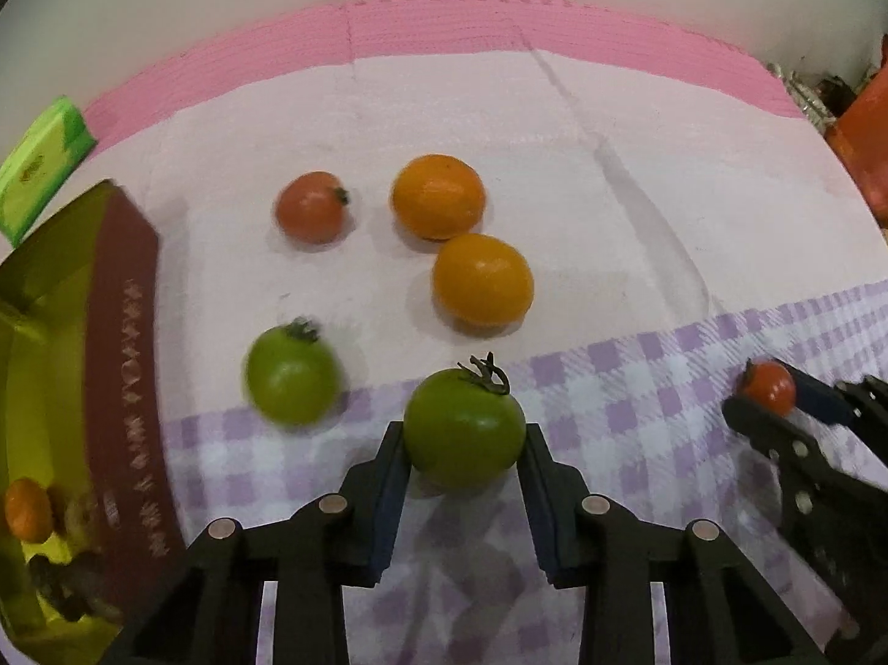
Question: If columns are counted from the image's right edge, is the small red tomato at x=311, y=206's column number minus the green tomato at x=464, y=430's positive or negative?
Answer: Positive.

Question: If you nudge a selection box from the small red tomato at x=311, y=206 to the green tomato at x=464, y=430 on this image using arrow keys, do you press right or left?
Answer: Right.

